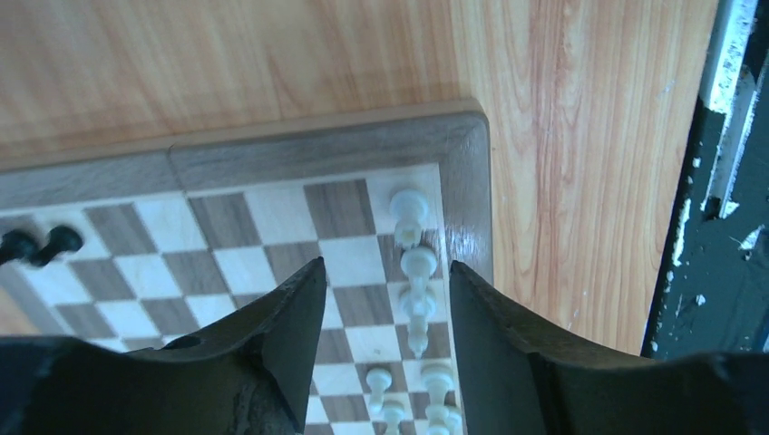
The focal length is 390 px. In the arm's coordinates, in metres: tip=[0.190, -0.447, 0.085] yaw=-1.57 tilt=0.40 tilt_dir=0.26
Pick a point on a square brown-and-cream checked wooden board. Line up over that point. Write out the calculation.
Square brown-and-cream checked wooden board: pixel (318, 150)
Where the gripper would land: (397, 217)
Offset right in the picture: about -0.035 m
Offset up in the picture: about 0.031 m
Picture right, in the arm's axes = (cos(yaw), sin(yaw)) = (cos(-1.57), sin(-1.57)) = (0.001, -1.000)
Picture up, in the arm's axes = (-sin(yaw), cos(yaw)) = (1.000, 0.001)
Move = offset right * picture right + offset up * picture up = -0.035 * (0.001, -1.000) + 0.031 * (1.000, 0.001) = (0.031, 0.035) m
Target = tip + move = (0.190, -0.447) + (0.031, 0.035) = (0.221, -0.412) m
Distance to move = sqrt(0.031^2 + 0.035^2) = 0.047 m
Already lined up (within 0.02 m)? 0.047 >= 0.02, so no
